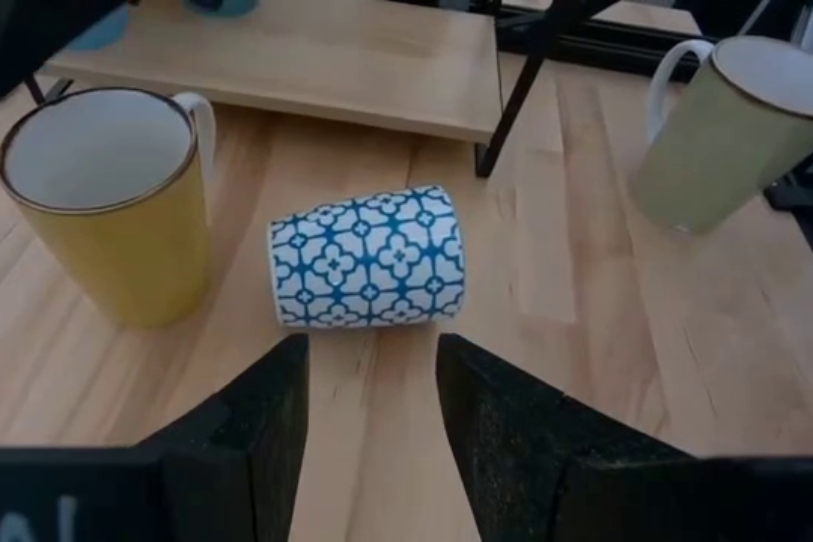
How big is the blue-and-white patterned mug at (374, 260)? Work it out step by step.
Actual span ~ 10.5 cm
Edge pixels: (272, 274), (463, 249)
Span in pixels = sqrt((463 - 272)**2 + (274 - 249)**2) = 193 px
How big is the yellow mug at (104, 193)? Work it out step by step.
Actual span ~ 12.1 cm
Edge pixels: (98, 305), (110, 88)
Span in pixels = sqrt((110 - 98)**2 + (305 - 88)**2) = 217 px
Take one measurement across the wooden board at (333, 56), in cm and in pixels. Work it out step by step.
Actual span ~ 34.0 cm
Edge pixels: (130, 26), (497, 81)
Span in pixels = sqrt((497 - 130)**2 + (81 - 26)**2) = 371 px
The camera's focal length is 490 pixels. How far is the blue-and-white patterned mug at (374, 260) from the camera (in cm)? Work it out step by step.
Depth = focal length * actual span / span in pixels = 490 * 10.5 / 193 = 26.7 cm
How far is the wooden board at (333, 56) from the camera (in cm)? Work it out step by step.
Depth = focal length * actual span / span in pixels = 490 * 34.0 / 371 = 44.9 cm
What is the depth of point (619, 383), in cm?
31.3
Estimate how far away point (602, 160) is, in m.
0.449
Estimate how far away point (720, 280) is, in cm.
37.1
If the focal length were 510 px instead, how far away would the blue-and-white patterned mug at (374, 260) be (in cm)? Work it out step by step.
Depth = focal length * actual span / span in pixels = 510 * 10.5 / 193 = 27.7 cm
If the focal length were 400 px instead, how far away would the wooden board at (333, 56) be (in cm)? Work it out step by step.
Depth = focal length * actual span / span in pixels = 400 * 34.0 / 371 = 36.7 cm
